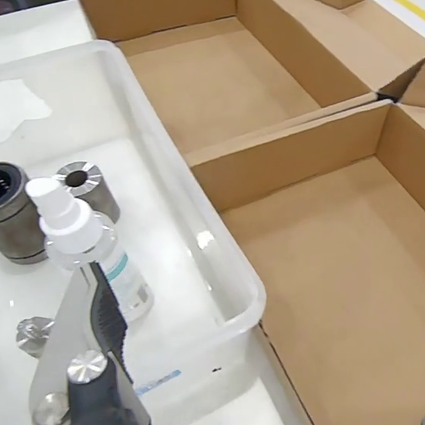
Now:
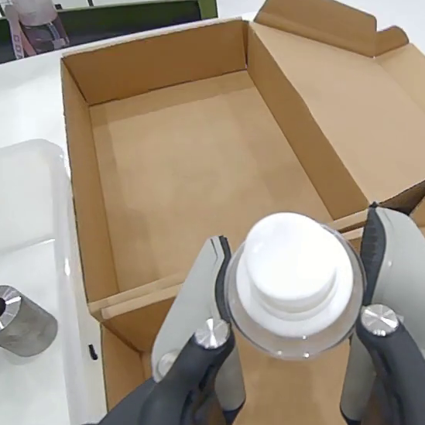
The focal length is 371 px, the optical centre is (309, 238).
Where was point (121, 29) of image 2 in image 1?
hidden
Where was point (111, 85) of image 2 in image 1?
[118, 26]
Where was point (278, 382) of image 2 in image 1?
[317, 228]
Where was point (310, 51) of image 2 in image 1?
out of view
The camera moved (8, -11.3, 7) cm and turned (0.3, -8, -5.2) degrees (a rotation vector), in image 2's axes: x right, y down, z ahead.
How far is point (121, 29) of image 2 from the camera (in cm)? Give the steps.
Same point in image 1: hidden, so can't triangulate
Estimated depth ≈ 89.1 cm
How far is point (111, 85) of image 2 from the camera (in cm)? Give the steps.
Same point in image 1: (118, 26)
Lens distortion: too large to triangulate
Estimated depth ≈ 43.1 cm
